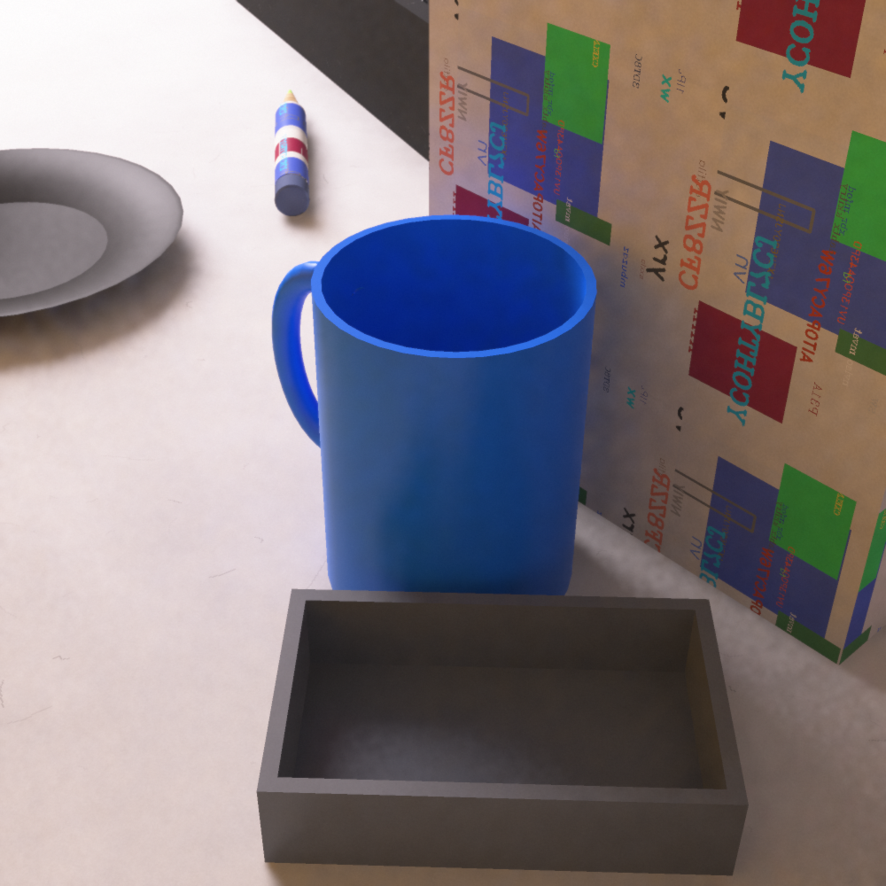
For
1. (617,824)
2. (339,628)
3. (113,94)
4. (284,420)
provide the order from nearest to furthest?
(617,824), (339,628), (284,420), (113,94)

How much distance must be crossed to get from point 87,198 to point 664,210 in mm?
363

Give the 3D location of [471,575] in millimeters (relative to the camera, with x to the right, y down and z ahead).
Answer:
(9, 40, 407)

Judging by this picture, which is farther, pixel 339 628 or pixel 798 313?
pixel 339 628

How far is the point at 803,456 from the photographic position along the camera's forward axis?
0.40 meters

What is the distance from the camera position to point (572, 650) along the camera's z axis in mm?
410

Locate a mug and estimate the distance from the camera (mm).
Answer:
(444,424), 373 mm

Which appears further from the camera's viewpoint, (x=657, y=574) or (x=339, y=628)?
(x=657, y=574)

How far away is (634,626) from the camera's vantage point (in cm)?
40.3

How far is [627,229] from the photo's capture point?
16.17 inches

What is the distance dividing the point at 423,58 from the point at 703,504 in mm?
347

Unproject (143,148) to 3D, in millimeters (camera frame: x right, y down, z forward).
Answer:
(-164, -161, 728)

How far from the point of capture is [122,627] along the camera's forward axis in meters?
0.43

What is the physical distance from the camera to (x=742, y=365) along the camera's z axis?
398 mm

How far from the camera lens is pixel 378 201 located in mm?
678

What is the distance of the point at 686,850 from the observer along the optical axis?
0.35 meters

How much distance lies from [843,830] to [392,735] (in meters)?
0.13

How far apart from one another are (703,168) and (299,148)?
354 millimetres
